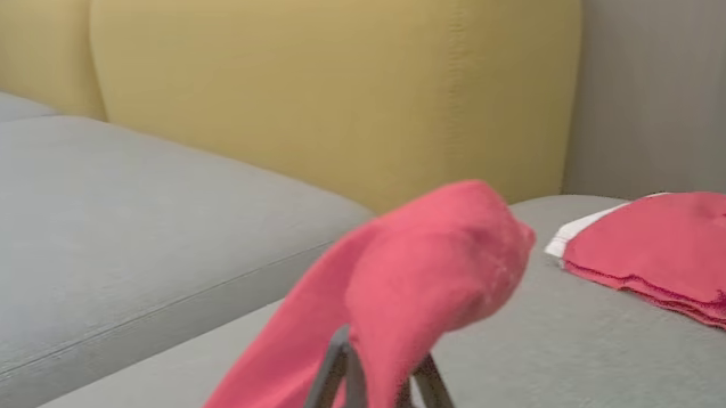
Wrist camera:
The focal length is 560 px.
Operator: Pixel (66, 156): less than 39 centimetres from camera?
Robot: no
Operator: Is pixel (197, 76) in front of pixel (504, 108), as seen from the camera?
Robot: no
Operator: How far into the scene is pixel (57, 310), counting from the camera? Use cm. A rough figure will do. Spell it out.
Robot: forty-nine centimetres
Operator: I need to know which is nearer the camera, pixel (530, 41) or pixel (654, 219).
Robot: pixel (654, 219)
Operator: Estimate, in the real 3D scene, the distance from pixel (530, 41) to pixel (654, 219). Use cm. A rough figure will do. Spell it out.
Robot: thirty-seven centimetres
